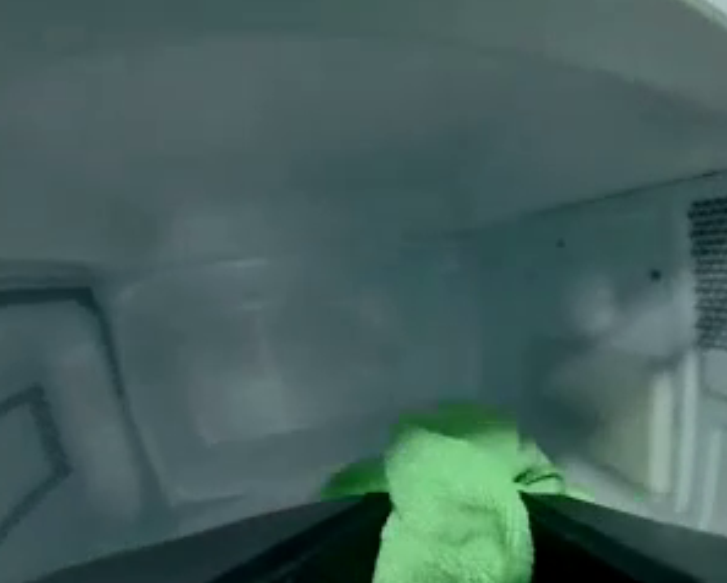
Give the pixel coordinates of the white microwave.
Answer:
[268,167]

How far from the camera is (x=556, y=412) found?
0.200 m

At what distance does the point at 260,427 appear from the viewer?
0.898 ft

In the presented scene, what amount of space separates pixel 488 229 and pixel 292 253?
142 millimetres

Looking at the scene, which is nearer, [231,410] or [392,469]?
[392,469]

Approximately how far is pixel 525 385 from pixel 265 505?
0.211 m

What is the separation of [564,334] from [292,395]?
0.649 ft

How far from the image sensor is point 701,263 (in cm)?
9.9

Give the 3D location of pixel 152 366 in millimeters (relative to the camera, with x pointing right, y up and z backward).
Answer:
(-153, -52, -255)

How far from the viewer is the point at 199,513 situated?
246mm

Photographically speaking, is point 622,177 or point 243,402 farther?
point 243,402

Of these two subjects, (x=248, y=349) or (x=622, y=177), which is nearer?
(x=622, y=177)

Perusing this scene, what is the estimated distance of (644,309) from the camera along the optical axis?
0.128 m

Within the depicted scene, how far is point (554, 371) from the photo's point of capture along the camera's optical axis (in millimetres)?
198

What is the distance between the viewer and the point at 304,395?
27.9 centimetres

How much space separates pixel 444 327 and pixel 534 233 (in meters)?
0.117

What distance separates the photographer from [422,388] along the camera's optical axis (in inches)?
11.47

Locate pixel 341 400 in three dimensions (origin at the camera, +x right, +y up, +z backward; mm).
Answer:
(-19, -84, -283)
